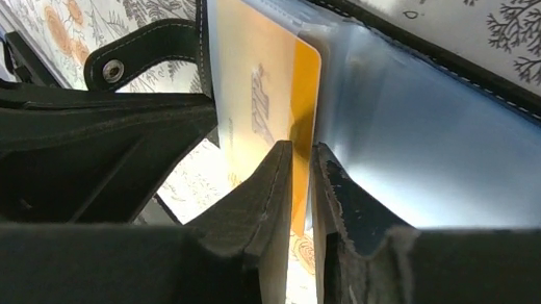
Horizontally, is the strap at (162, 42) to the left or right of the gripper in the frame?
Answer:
left
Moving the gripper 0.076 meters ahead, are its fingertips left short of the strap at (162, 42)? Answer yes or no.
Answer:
no
